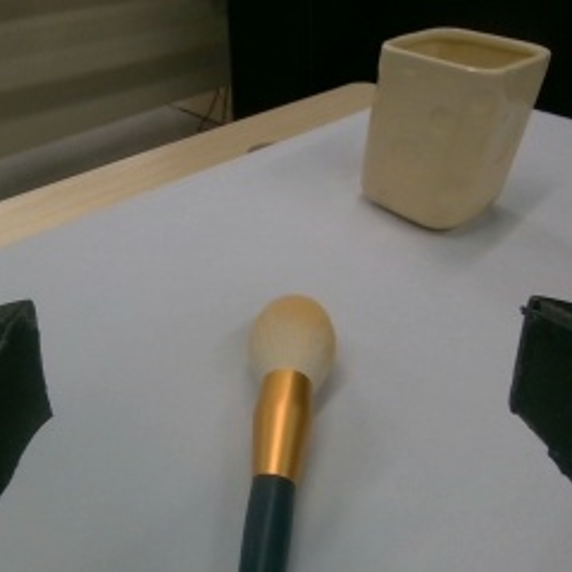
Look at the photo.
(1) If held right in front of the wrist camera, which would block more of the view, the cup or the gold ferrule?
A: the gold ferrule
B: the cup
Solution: B
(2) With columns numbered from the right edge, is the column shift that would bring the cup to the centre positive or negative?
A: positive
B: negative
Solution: A
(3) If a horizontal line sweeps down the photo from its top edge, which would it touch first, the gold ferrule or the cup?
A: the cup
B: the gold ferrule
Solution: A
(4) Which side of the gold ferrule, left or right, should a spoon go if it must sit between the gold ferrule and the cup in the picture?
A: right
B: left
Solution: A
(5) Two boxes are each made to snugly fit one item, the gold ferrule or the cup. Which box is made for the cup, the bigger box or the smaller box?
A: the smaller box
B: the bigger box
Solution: B
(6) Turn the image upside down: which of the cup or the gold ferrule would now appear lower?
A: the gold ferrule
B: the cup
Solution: B
